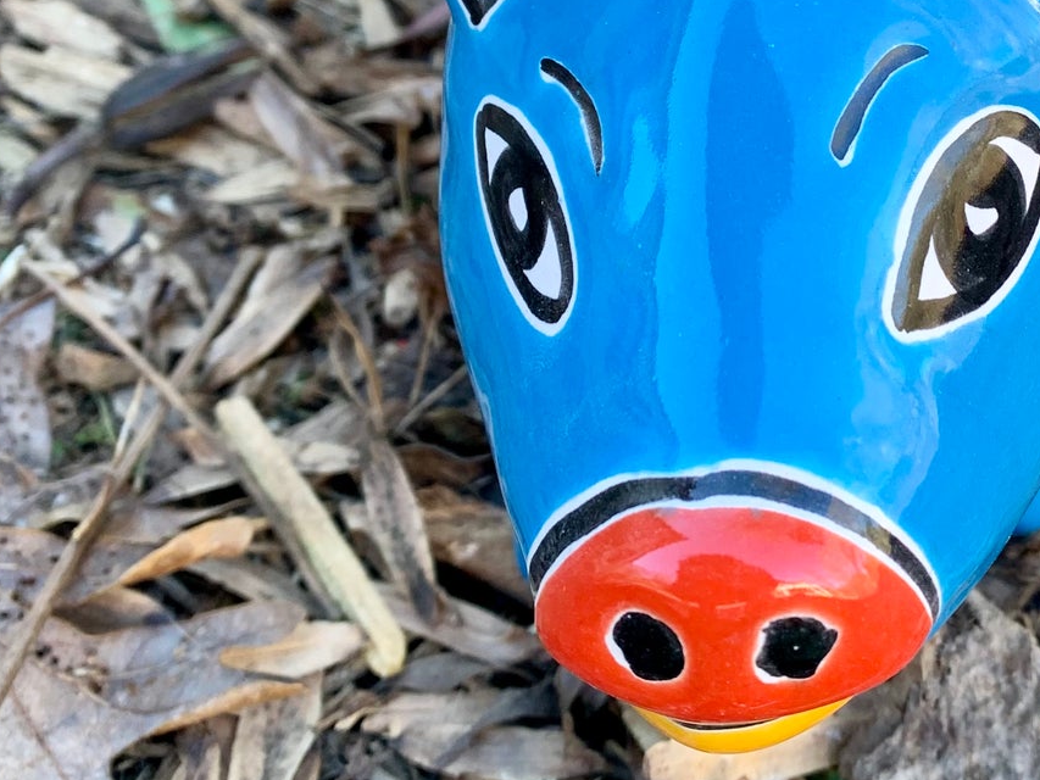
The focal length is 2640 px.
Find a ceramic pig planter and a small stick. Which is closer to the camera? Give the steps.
Ceramic pig planter: pixel (800, 28), depth ~ 29.1 cm
Small stick: pixel (310, 531), depth ~ 35.8 cm
Comparison: 29.1 < 35.8
Answer: ceramic pig planter
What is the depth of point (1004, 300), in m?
0.295
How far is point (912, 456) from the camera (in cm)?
28.6
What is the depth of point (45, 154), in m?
0.404
